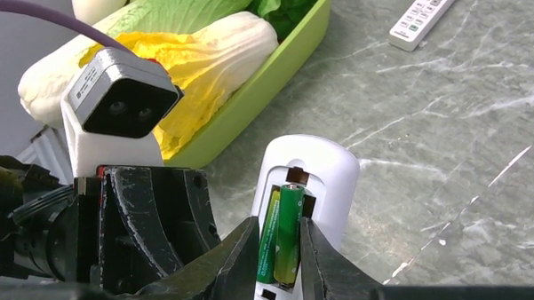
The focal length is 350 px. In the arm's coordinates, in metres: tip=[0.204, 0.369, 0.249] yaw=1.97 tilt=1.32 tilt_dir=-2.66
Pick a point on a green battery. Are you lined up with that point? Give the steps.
Green battery: at (287, 259)
Going straight down, the gripper lands at: (278, 226)
Error right in the picture ≈ 0.002 m
Error up in the picture ≈ -0.013 m
Picture right, in the arm's axes = (cos(yaw), sin(yaw)) = (cos(1.97), sin(1.97)) = (-0.389, 0.921)
Picture up, in the arm's axes = (-sin(yaw), cos(yaw)) = (-0.921, -0.389)
Move = error right × picture right + error up × picture up = 0.002 × (-0.389, 0.921) + (-0.013) × (-0.921, -0.389) = (0.011, 0.007) m
Target = tip + move = (0.204, 0.369) + (0.011, 0.007) = (0.215, 0.376) m
Distance to move = √(0.011² + 0.007²) = 0.013 m
Lined up (within 0.02 m)? 0.013 < 0.02, so yes
